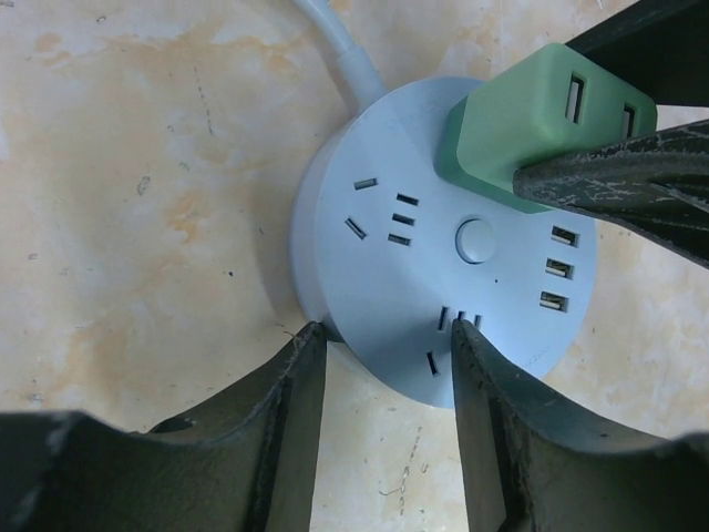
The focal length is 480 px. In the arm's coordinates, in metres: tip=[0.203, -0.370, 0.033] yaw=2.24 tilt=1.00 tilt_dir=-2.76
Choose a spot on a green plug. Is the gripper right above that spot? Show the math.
Green plug: at (556, 108)
Spot straight below the gripper: (386, 328)
Error right in the picture ≈ 0.018 m
Error up in the picture ≈ 0.053 m
Picture right, in the arm's axes = (cos(yaw), sin(yaw)) = (cos(2.24), sin(2.24)) = (-0.620, 0.784)
Picture up, in the arm's axes = (-sin(yaw), cos(yaw)) = (-0.784, -0.620)
Move = error right · picture right + error up · picture up = 0.018 · (-0.620, 0.784) + 0.053 · (-0.784, -0.620) = (-0.053, -0.019) m
Goal = tip + move = (0.203, -0.370) + (-0.053, -0.019) = (0.150, -0.389) m
Length of the move = √((-0.053)² + (-0.019)²) = 0.056 m
Lined up (within 0.02 m)? 0.056 ≥ 0.02, so no
